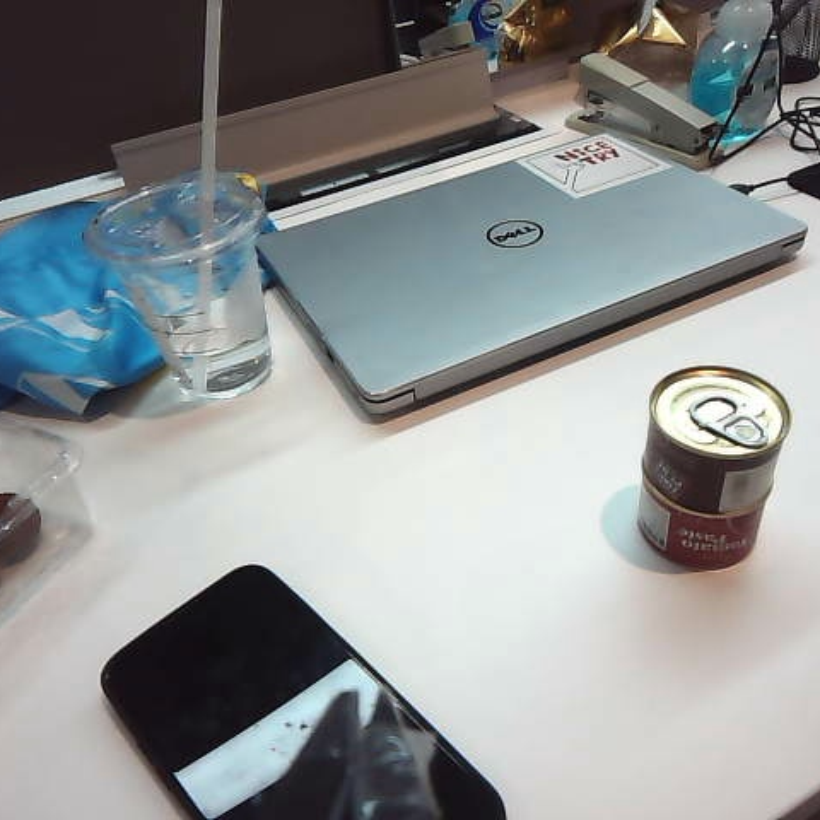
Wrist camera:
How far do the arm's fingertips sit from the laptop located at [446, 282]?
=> 0.434 m
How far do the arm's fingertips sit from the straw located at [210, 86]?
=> 0.408 m
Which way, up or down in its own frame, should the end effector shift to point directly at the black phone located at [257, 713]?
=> down
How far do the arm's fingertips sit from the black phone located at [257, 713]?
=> 0.229 m
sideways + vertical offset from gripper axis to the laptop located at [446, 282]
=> right: 0.010 m and down: 0.093 m
